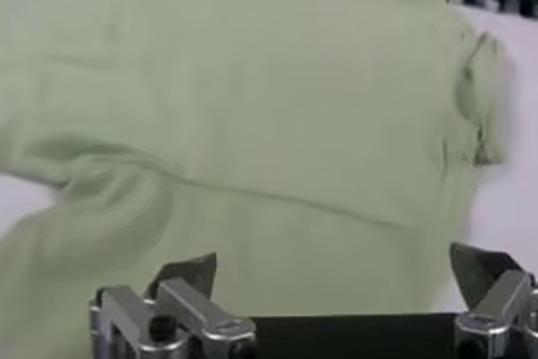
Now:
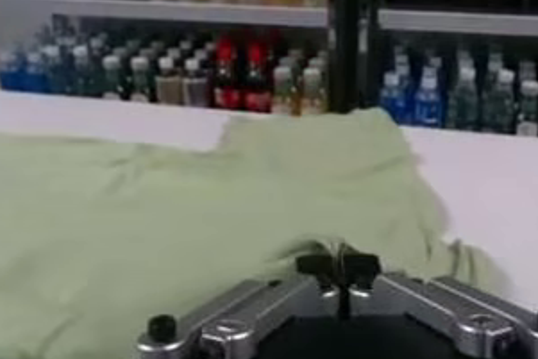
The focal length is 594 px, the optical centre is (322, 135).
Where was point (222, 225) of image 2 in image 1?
[243, 31]
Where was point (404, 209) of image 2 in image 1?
[398, 44]
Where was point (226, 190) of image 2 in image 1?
[246, 10]
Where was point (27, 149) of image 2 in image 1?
out of view
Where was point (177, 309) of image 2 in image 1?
[207, 73]
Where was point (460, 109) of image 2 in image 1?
hidden
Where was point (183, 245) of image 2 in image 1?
[209, 38]
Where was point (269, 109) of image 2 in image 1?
hidden
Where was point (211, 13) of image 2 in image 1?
out of view
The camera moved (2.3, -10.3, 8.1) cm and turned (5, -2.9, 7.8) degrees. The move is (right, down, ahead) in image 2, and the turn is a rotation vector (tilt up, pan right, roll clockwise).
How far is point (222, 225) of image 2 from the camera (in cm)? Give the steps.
Same point in image 1: (243, 31)
Lens distortion: small
Without the rotation = (243, 31) rotated by (-5, 2.9, -7.8) degrees = (264, 93)
Shift in y = 93 - 225 = -132 px
Pixels from centre = 93 - 135 = -42 px
Depth = (focal length * move down - pixels from centre * move ahead) / shift = (594 * (-10.3) - (-42) * 8.1) / (-132) = (-6118.2 - (-340.2)) / (-132) = -5778 / (-132) = 43.8 cm
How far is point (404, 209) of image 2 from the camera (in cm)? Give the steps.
Same point in image 1: (398, 44)
Lens distortion: small
Without the rotation = (398, 44) rotated by (-5, 2.9, -7.8) degrees = (418, 84)
Shift in y = 84 - 209 = -125 px
Pixels from centre = 84 - 135 = -51 px
Depth = (focal length * move down - pixels from centre * move ahead) / shift = (594 * (-10.3) - (-51) * 8.1) / (-125) = (-6118.2 - (-413.1)) / (-125) = -5705.1 / (-125) = 45.6 cm
